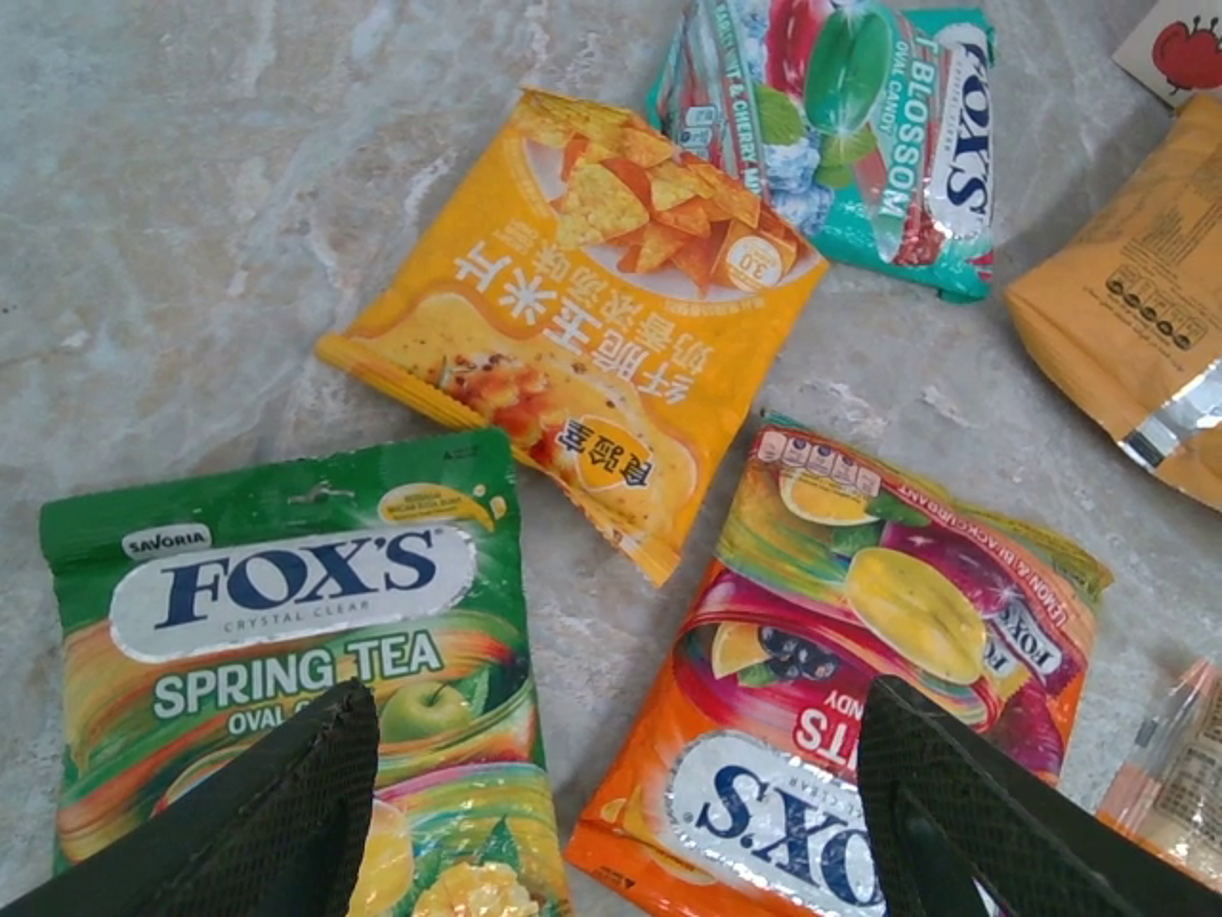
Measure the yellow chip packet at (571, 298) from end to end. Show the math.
Actual span: about 12.4 cm
Endpoints: (444, 212), (743, 414)
Apparent span = sqrt((743 - 444)^2 + (414 - 212)^2) = 361 px
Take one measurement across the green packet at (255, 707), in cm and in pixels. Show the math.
Actual span: about 12.1 cm
Endpoints: (65, 732), (529, 672)
Apparent span = sqrt((529 - 65)^2 + (732 - 672)^2) = 468 px
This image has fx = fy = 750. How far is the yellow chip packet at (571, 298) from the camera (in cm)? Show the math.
Distance = focal length * actual span / apparent span = 750 * 12.4 / 361 = 25.8 cm
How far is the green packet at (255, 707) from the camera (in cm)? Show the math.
Distance = focal length * actual span / apparent span = 750 * 12.1 / 468 = 19.4 cm
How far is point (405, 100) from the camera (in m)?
0.300
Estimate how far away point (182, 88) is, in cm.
28.7
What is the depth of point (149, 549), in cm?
21.7
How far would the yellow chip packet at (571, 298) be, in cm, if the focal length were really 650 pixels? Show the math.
Distance = focal length * actual span / apparent span = 650 * 12.4 / 361 = 22.3 cm
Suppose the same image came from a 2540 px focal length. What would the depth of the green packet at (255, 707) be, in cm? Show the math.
Distance = focal length * actual span / apparent span = 2540 * 12.1 / 468 = 65.7 cm
